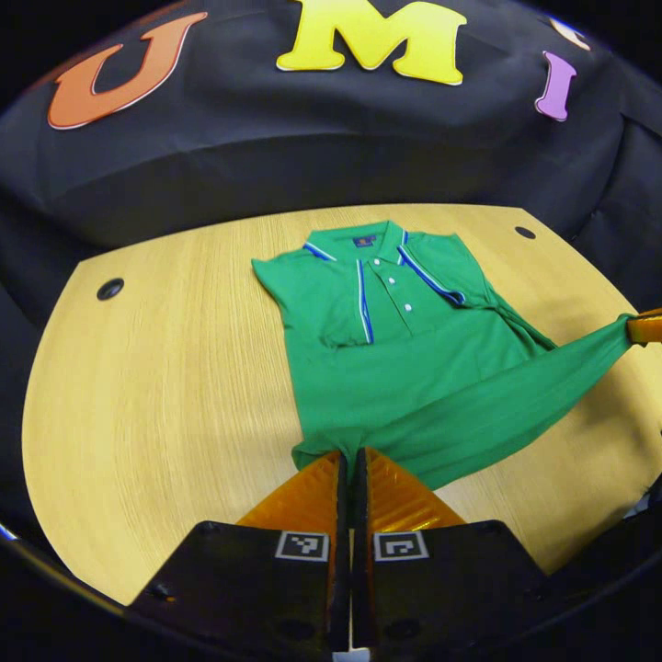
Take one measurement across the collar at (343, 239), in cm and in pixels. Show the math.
Physical size ≈ 15.2 cm
Opposite edges: (308, 238), (404, 242)
Apparent size = sqrt((404 - 308)^2 + (242 - 238)^2) = 96 px
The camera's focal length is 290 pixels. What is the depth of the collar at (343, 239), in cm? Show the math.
Distance from the camera = focal length * physical size / apparent size = 290 * 15.2 / 96 = 45.9 cm
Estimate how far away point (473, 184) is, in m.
0.559
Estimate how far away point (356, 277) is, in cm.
38.5
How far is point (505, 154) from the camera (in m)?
0.486
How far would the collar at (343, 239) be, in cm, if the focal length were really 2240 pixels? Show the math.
Distance from the camera = focal length * physical size / apparent size = 2240 * 15.2 / 96 = 354.7 cm
